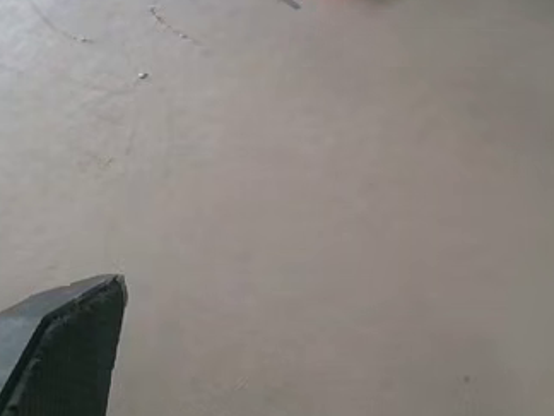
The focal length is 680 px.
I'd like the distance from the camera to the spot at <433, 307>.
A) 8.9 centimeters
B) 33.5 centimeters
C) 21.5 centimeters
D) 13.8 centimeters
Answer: D
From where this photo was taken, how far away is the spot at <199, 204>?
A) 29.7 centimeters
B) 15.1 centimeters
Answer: B
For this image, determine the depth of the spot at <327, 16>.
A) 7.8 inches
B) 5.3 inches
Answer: A
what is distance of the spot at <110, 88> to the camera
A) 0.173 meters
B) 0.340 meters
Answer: A
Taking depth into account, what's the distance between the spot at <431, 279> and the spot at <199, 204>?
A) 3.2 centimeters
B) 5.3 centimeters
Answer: B
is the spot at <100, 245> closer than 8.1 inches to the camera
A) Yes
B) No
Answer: A
